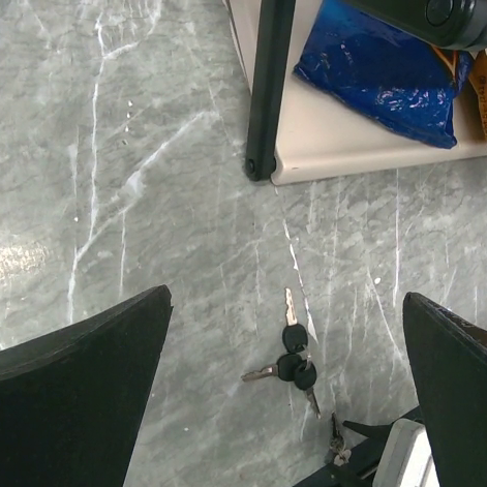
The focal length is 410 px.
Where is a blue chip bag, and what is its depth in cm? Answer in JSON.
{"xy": [402, 82], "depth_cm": 35.5}
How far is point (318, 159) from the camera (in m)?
0.343
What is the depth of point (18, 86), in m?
0.261
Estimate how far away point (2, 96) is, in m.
0.256
